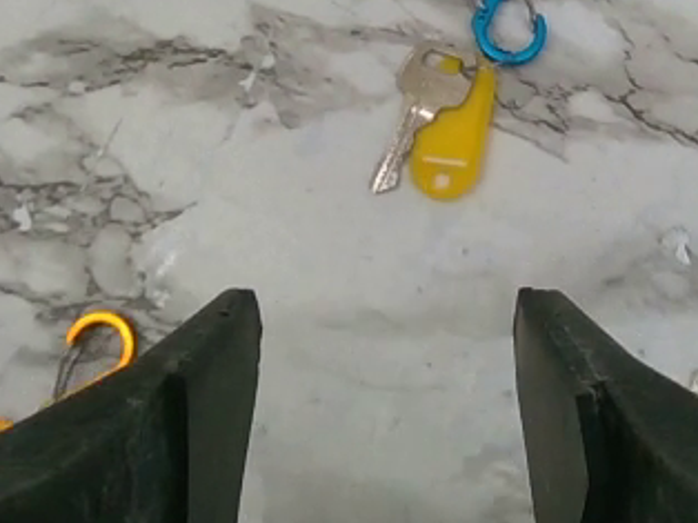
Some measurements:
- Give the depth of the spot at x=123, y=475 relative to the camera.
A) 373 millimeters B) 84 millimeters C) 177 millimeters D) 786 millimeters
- B
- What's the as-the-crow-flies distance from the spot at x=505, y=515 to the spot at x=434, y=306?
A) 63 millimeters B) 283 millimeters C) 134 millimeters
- A
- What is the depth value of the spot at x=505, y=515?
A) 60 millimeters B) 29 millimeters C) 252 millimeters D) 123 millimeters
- C
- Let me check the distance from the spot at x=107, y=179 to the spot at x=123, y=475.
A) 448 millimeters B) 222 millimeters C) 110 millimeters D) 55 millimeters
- B
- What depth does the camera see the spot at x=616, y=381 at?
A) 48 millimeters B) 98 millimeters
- B
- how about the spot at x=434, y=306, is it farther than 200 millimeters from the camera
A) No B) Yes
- B
